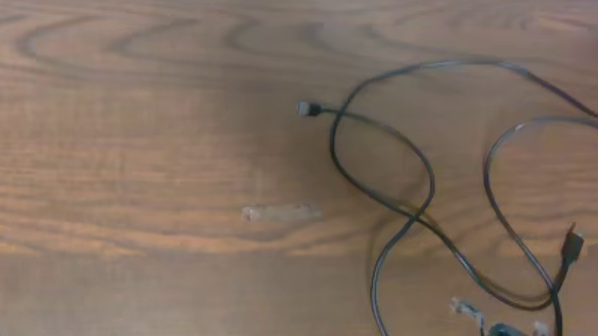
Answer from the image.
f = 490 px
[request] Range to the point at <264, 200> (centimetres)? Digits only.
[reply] 51.1
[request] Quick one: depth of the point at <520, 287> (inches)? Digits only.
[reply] 20.8
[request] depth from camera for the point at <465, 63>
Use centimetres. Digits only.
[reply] 63.0
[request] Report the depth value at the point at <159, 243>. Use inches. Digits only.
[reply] 18.5
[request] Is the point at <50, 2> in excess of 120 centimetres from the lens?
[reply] no
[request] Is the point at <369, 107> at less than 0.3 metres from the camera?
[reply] no
